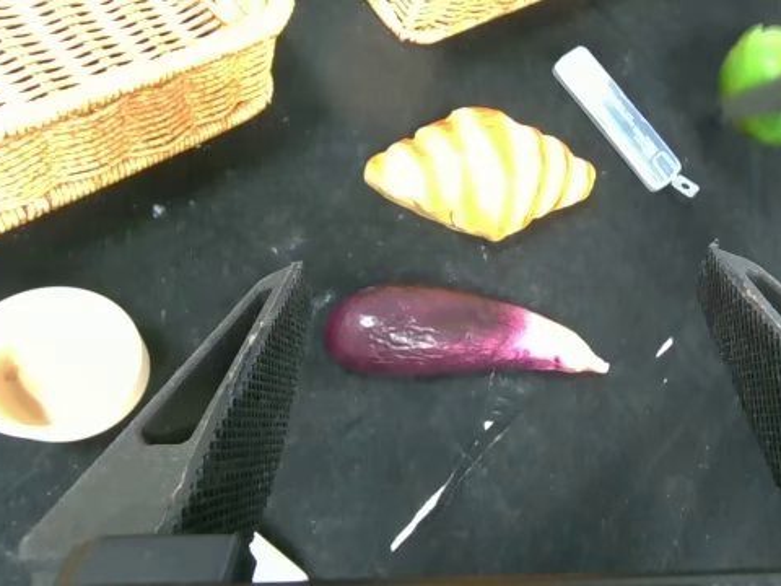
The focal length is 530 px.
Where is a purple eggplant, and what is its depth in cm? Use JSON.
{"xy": [458, 332], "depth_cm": 26.5}
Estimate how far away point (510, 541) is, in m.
0.276
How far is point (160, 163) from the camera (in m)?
0.262
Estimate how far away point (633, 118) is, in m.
0.408
